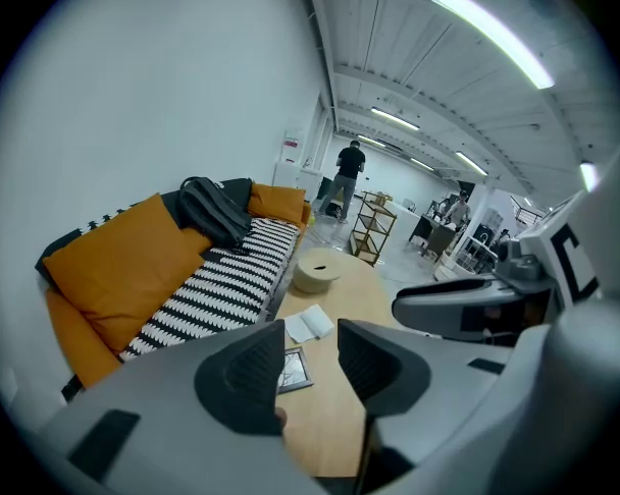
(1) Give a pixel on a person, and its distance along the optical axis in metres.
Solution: 347,176, 2.72 m
